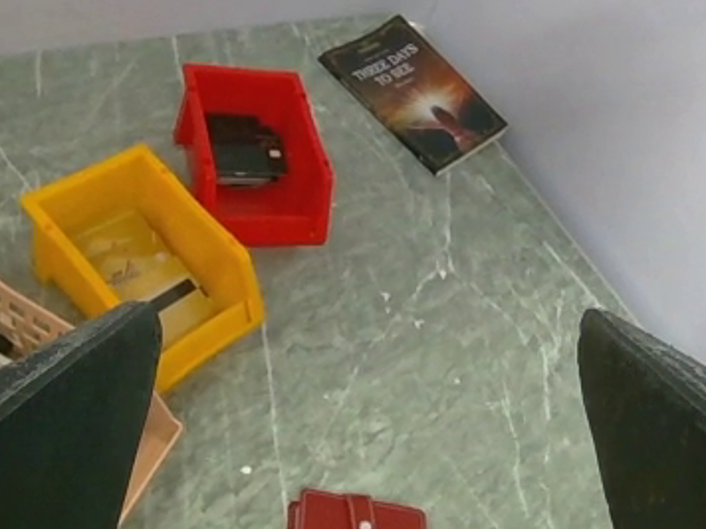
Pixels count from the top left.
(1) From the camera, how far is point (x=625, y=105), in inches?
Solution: 33.4
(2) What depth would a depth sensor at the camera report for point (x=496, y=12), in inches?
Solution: 37.8
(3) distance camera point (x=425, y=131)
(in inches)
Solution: 36.1
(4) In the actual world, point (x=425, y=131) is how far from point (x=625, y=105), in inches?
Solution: 9.0
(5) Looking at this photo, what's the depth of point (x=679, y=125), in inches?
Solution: 31.7
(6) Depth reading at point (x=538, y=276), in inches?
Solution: 33.7
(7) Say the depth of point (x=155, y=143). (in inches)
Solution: 30.5
